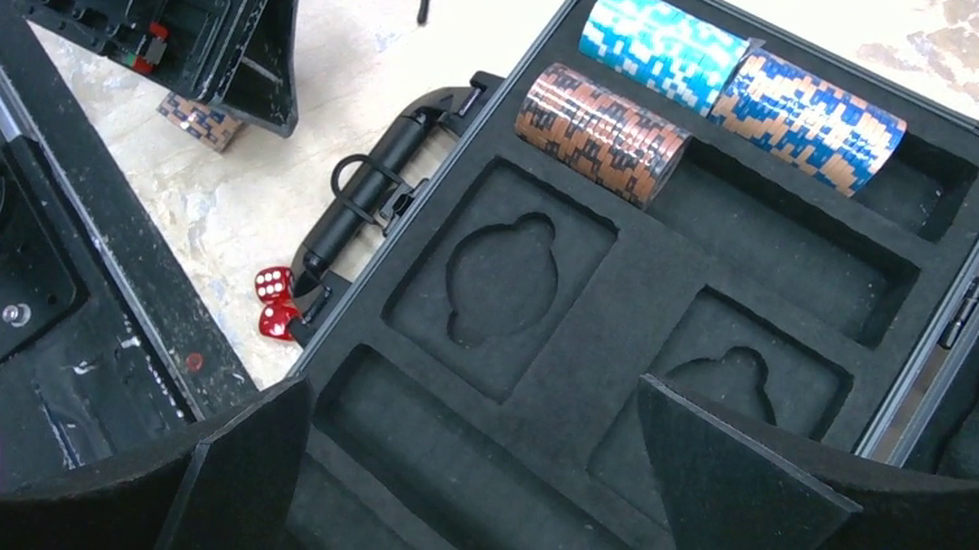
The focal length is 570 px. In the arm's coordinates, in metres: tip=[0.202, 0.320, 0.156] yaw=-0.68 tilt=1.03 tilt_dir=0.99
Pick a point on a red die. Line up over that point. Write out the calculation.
Red die: at (276, 277)
Spot straight below the gripper: (510, 395)
Error right in the image ~ -0.127 m
Error up in the image ~ 0.062 m
Image right, in the arm's axes = (cos(yaw), sin(yaw)) = (cos(-0.68), sin(-0.68)) = (0.778, -0.629)
Image up, in the arm's axes = (-sin(yaw), cos(yaw)) = (0.629, 0.778)
Move = error right * image right + error up * image up = -0.127 * (0.778, -0.629) + 0.062 * (0.629, 0.778) = (-0.060, 0.128) m
New position = tip + move = (0.202, 0.320) + (-0.060, 0.128) = (0.142, 0.448) m
Length of the move = sqrt((-0.060)**2 + 0.128**2) = 0.141 m
Lined up before the move (within 0.02 m)? 0.141 >= 0.02, so no
